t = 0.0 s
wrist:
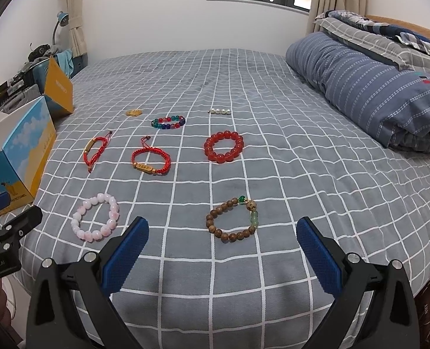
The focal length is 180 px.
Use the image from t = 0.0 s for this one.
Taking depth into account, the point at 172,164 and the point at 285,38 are 47.9 in apart.
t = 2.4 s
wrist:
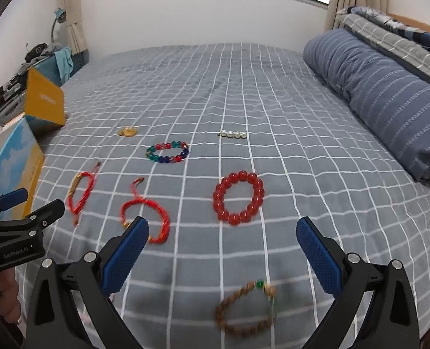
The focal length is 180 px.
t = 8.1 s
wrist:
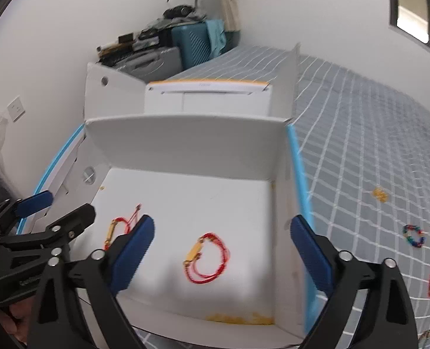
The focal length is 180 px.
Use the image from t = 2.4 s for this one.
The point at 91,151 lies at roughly 11.7 in from the camera.
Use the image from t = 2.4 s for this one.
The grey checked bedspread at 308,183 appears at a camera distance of 9.4 in.
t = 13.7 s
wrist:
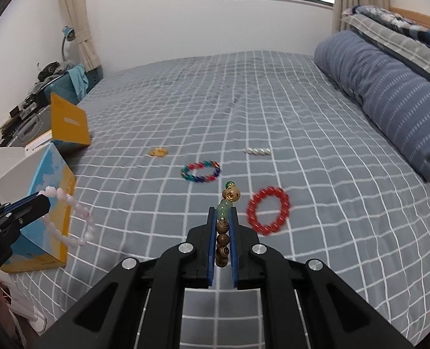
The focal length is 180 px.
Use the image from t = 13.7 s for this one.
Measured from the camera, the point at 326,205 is 9.6 in away.
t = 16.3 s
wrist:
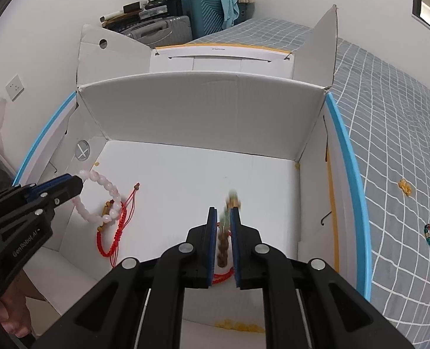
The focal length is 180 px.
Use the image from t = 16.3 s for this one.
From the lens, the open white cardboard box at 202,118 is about 8.4 in away.
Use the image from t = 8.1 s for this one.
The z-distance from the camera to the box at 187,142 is 10.2 in.
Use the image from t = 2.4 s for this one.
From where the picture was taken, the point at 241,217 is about 8.1 in away.
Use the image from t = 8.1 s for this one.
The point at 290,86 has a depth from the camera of 8.4 in.
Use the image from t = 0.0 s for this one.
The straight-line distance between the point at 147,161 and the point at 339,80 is 23.1 in.
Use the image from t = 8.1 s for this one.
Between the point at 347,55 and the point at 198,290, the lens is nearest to the point at 198,290.
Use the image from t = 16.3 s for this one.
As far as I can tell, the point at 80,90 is 7.7 in from the camera.
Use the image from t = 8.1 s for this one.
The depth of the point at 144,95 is 17.8 in.
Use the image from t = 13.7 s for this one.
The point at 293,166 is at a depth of 12.2 in.
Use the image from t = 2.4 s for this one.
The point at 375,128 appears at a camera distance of 12.7 in.
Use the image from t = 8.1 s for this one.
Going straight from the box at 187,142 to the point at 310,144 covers 10.9 in.
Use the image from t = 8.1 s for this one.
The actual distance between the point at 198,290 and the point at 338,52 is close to 48.2 in.
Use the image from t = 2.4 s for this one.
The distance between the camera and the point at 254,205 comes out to 8.4 in.
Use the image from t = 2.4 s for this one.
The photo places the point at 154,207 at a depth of 8.4 in.
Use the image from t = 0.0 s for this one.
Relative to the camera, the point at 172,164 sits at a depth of 10.4 in.
